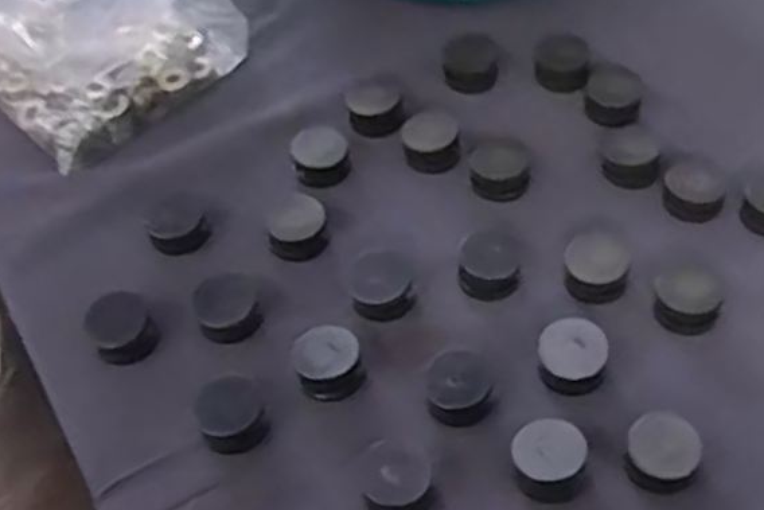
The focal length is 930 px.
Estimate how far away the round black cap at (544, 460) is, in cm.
41.3
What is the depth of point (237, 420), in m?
0.427
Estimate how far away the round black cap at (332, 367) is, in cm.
44.9
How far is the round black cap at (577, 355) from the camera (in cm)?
44.4
